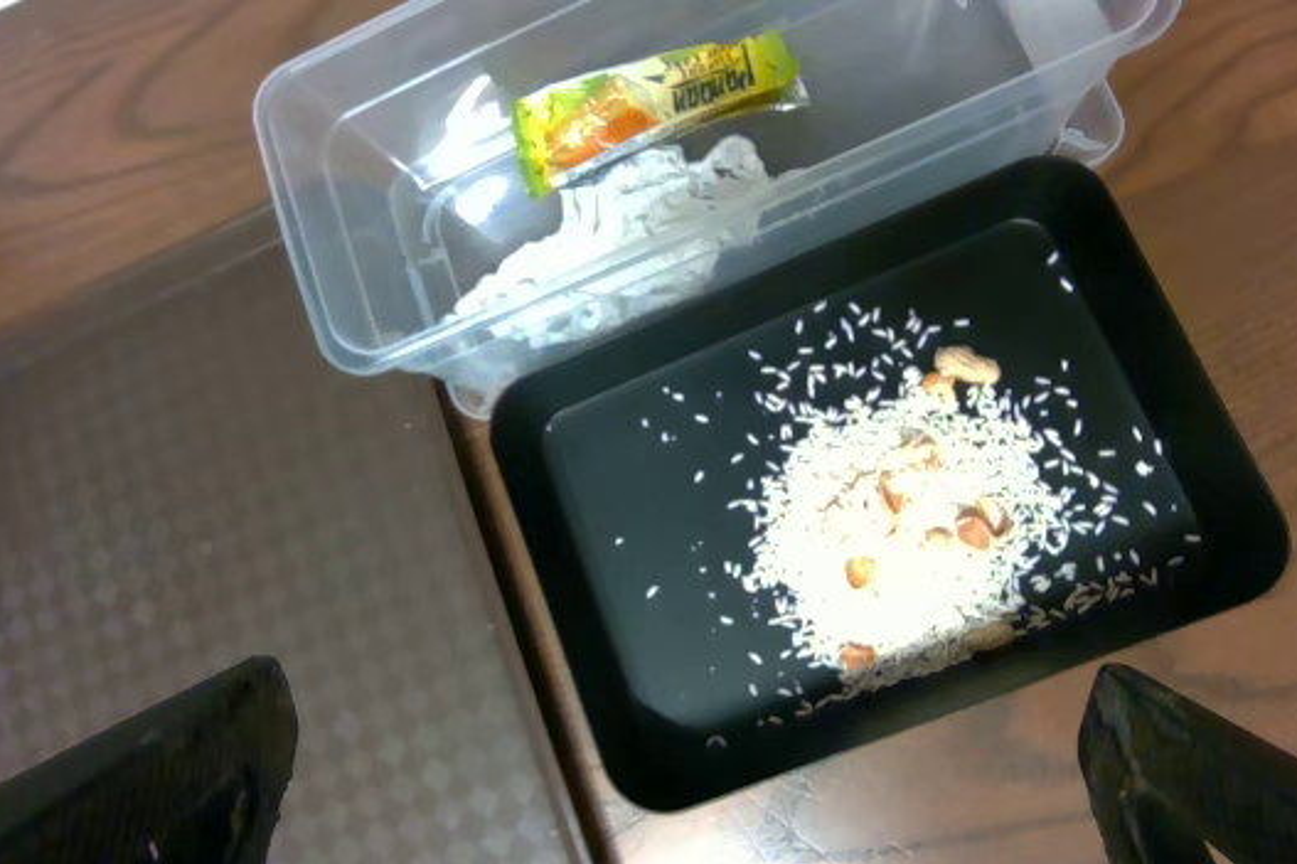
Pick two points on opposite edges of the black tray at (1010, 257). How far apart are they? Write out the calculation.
Physical span ≈ 27.6 cm
Edge pixels: (549, 603), (1194, 359)
Span in pixels = √((1194 - 549)² + (603 - 359)²) = 690 px
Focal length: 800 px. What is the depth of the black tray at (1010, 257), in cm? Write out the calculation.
Distance from the camera = focal length · physical span / span in pixels = 800 · 27.6 / 690 = 32.0 cm
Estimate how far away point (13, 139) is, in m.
0.454
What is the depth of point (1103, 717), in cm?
8.8
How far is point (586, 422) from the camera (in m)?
0.374
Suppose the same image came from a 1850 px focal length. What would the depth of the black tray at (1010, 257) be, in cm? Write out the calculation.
Distance from the camera = focal length · physical span / span in pixels = 1850 · 27.6 / 690 = 74.0 cm
